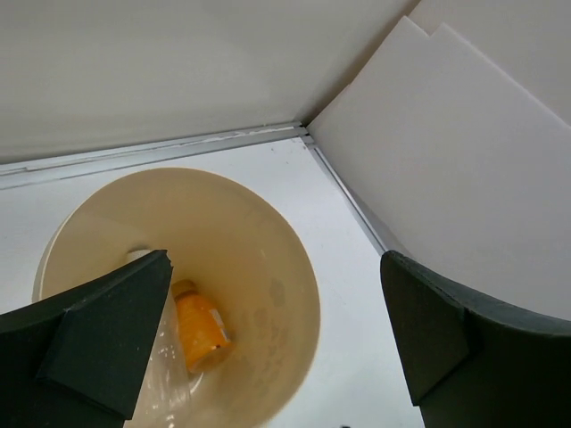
[request] Let me know how far beyond the point at (x=152, y=210) the point at (x=361, y=136) sits along the viewing direction.
[a] 34.5in
[b] 19.9in
[reply] [b] 19.9in
[request] how far away is the point at (x=369, y=158) from the camera in this shot
[a] 20.5in
[b] 12.4in
[c] 33.9in
[reply] [c] 33.9in
[request] what is distance of the point at (x=232, y=133) to the camera
[a] 50.2in
[b] 17.8in
[c] 29.9in
[reply] [c] 29.9in
[request] Checking: how far is the point at (x=79, y=80) from my camera right now?
[a] 17.8in
[b] 6.6in
[c] 10.9in
[reply] [a] 17.8in
[request] how much behind the point at (x=503, y=398) is the point at (x=252, y=138)
[a] 13.7in
[b] 58.1in
[c] 28.2in
[d] 119.9in
[reply] [c] 28.2in
